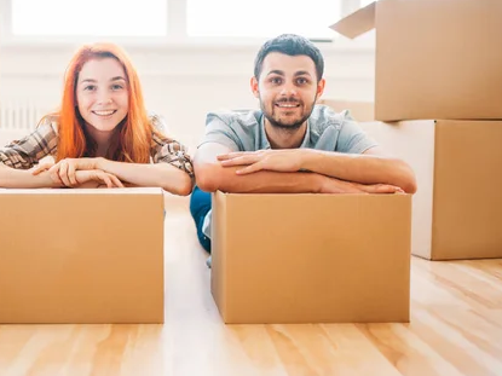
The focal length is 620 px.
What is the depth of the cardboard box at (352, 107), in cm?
284.7
